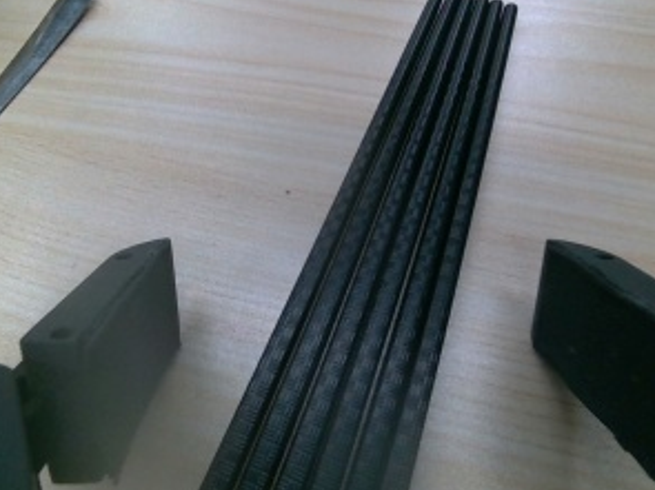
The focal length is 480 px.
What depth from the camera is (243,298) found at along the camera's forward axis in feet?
0.35

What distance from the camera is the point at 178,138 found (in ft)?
0.42

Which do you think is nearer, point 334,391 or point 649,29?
point 334,391

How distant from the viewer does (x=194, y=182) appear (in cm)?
12.2

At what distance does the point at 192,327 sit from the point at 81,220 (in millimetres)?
41

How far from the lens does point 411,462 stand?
89 millimetres

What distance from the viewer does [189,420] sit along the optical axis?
95 millimetres

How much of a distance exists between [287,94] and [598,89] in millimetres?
90

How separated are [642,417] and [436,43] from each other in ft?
0.37

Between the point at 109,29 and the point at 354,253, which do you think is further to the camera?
the point at 109,29

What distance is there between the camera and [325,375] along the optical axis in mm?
96

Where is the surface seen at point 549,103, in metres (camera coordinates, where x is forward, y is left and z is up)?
(0.138, -0.063, 0.040)

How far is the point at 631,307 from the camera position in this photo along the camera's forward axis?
0.223 ft

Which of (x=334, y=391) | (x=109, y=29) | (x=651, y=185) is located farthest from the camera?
(x=109, y=29)

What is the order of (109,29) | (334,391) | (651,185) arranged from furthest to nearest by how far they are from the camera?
(109,29) → (651,185) → (334,391)

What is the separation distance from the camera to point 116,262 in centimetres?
7.9

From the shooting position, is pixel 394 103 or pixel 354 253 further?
pixel 394 103

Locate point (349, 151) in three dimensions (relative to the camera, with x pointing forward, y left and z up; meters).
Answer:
(0.128, -0.006, 0.025)

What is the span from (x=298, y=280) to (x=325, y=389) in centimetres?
2.5

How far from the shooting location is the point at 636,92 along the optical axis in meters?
0.14

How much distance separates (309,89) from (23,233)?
8.4 centimetres

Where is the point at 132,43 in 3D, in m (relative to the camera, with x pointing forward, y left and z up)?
(0.147, 0.061, 0.063)

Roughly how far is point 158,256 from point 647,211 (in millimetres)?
115
